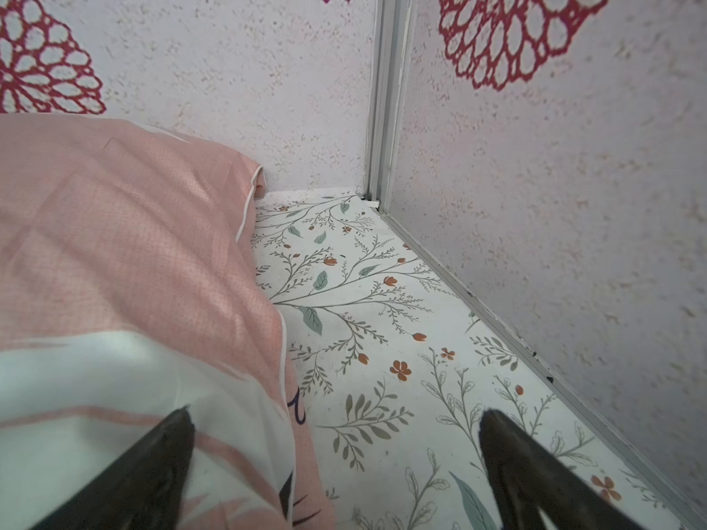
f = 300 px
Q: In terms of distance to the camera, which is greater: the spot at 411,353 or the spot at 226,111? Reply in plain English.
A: I think the spot at 226,111.
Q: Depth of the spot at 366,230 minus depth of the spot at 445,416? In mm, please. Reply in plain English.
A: That's about 191 millimetres.
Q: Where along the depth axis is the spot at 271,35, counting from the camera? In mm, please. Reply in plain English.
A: Maybe 372 millimetres.
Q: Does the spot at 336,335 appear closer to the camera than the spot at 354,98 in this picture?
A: Yes.
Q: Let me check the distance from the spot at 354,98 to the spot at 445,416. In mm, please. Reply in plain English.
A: Just about 420 millimetres.
